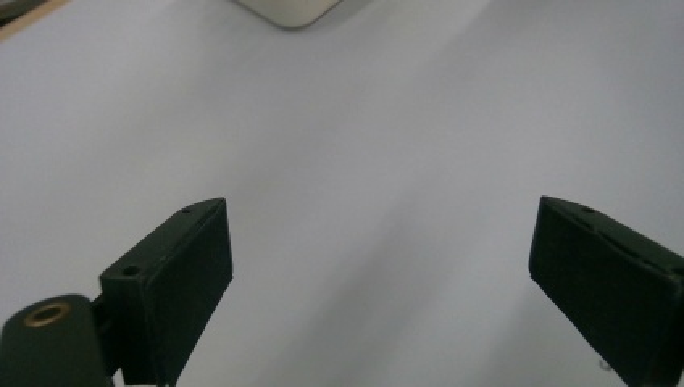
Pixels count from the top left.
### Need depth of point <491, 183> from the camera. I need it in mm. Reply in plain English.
Seen from the camera, point <491, 183> lies at a depth of 183 millimeters.

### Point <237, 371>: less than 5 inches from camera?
no

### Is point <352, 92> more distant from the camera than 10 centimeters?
yes

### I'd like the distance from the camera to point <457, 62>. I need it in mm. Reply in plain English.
The camera is separated from point <457, 62> by 224 millimeters.

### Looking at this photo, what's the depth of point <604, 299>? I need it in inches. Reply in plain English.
In this image, the depth of point <604, 299> is roughly 2.8 inches.

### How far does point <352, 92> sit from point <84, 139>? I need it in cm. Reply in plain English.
Taking depth into account, point <84, 139> and point <352, 92> are 18.2 centimeters apart.

